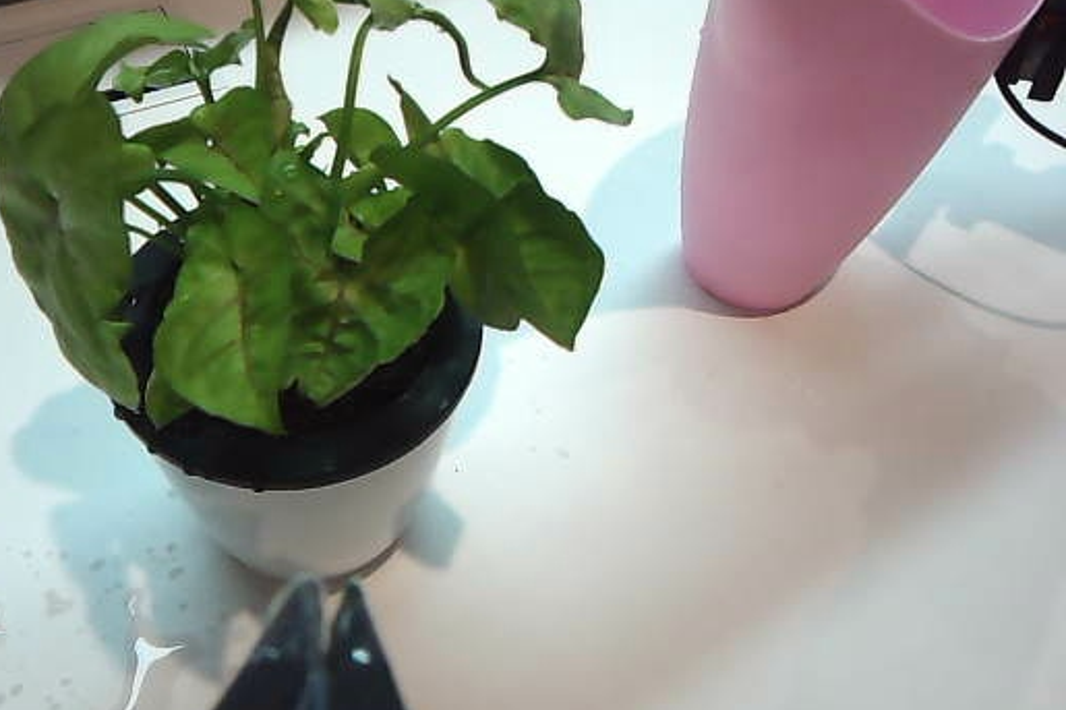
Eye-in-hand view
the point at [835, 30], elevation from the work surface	19.2 cm
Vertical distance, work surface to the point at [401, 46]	0.0 cm
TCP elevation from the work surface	29.0 cm
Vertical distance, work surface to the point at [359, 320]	19.3 cm
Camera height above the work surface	38.6 cm
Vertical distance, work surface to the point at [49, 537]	0.0 cm
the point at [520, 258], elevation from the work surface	20.0 cm
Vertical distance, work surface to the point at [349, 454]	12.6 cm
